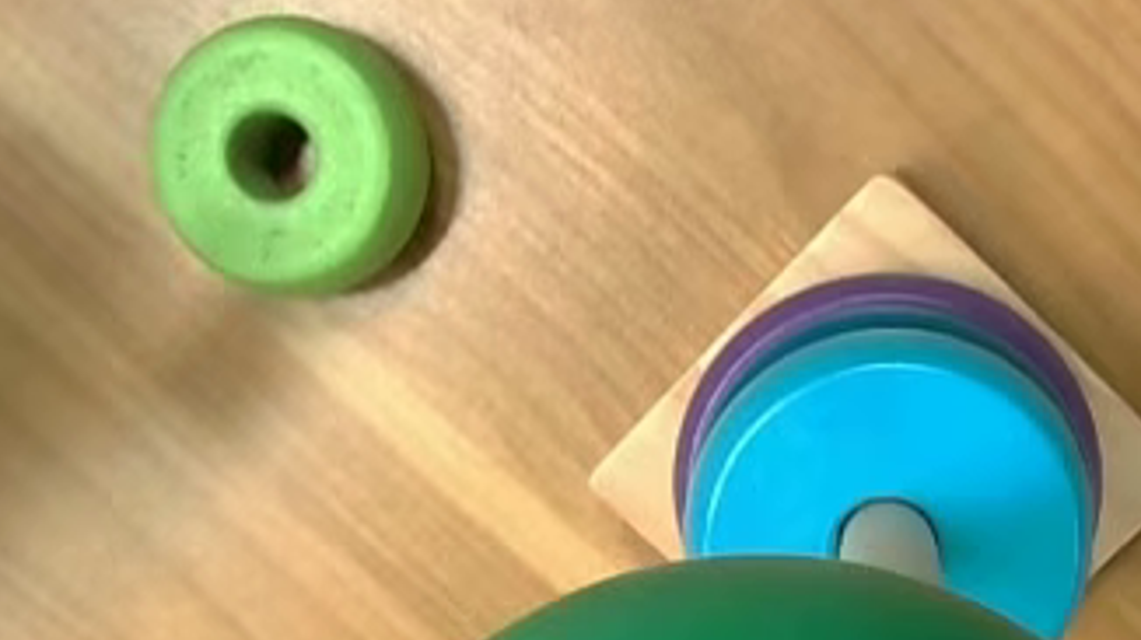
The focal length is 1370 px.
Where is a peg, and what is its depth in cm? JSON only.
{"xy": [890, 536], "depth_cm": 19.5}
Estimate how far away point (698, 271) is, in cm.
27.7
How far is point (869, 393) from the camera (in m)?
0.20
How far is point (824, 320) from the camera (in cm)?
22.7
